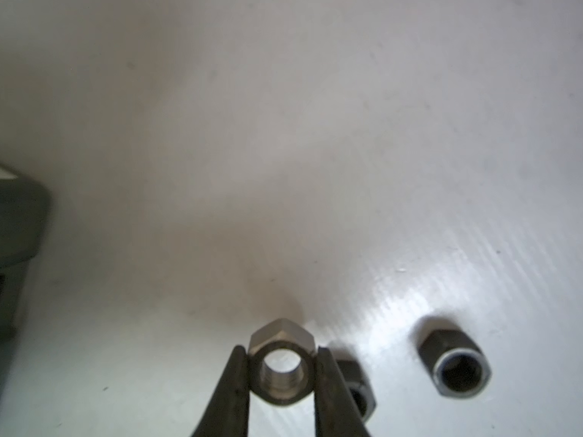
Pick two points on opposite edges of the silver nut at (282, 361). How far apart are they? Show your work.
Physical size ≈ 2.2 cm
Edges: (249, 361), (313, 361)
Size in the image = 313 − 249 = 64 px
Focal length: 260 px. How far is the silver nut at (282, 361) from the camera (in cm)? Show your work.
Distance from the camera = focal length × physical size ÷ size in the image = 260 × 2.2 ÷ 64 = 8.9 cm
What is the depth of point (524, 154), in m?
0.089
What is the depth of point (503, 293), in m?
0.097
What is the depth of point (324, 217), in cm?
9.9
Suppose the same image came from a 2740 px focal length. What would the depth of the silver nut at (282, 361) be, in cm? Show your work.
Distance from the camera = focal length × physical size ÷ size in the image = 2740 × 2.2 ÷ 64 = 94.2 cm
